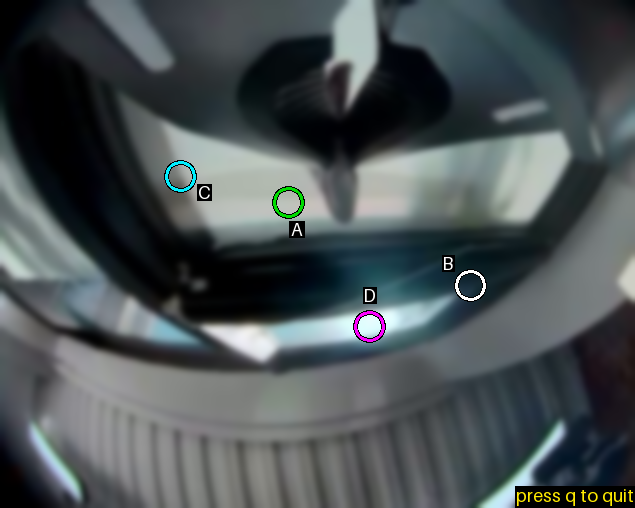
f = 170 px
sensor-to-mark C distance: 0.16 metres
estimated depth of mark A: 0.21 metres
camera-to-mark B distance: 0.22 metres
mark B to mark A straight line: 0.31 metres
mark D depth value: 0.72 metres
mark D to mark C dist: 0.80 metres
